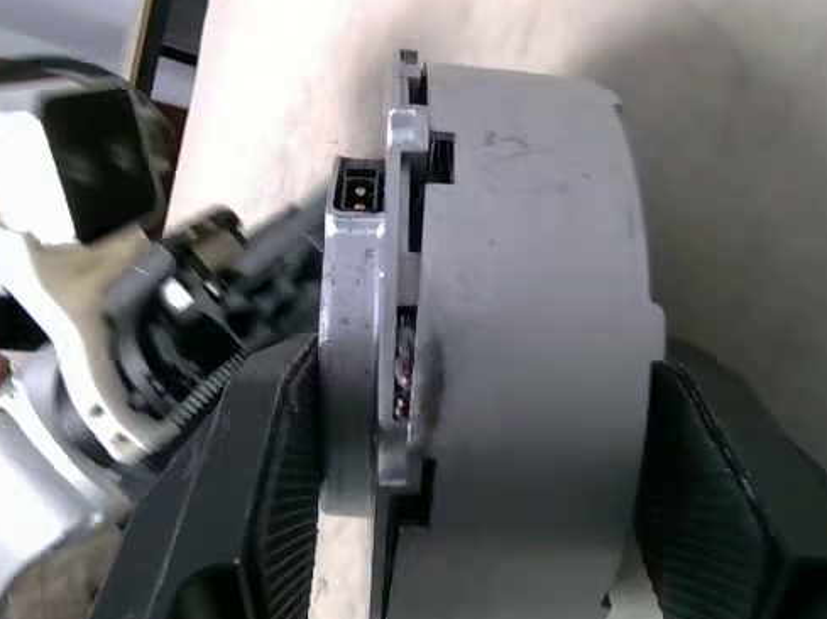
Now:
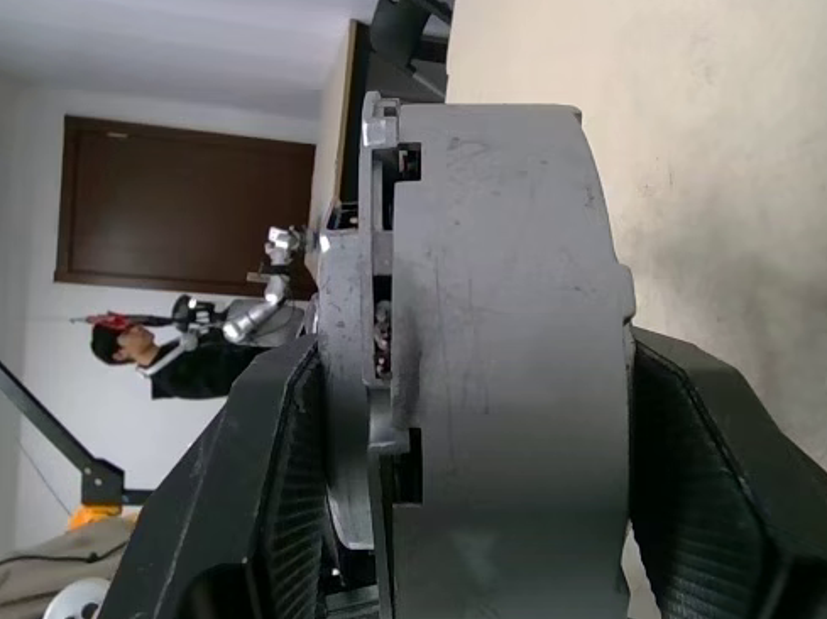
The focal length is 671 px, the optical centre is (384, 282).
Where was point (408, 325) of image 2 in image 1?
moved
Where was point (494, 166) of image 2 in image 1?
moved
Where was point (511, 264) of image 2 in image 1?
moved
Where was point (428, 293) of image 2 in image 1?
moved
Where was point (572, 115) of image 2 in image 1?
on the gripper
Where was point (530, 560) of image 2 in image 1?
on the gripper
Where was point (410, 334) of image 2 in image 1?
moved
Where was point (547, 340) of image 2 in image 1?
moved
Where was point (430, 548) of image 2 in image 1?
on the gripper
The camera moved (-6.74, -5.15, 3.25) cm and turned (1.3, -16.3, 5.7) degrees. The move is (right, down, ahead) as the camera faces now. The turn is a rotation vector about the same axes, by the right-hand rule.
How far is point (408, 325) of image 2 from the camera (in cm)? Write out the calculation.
Same point in image 1: it moved, so can't triangulate
Estimated depth ≈ 7.8 cm
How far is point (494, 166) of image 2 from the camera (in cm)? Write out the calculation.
Same point in image 1: it moved, so can't triangulate
Estimated depth ≈ 9.2 cm
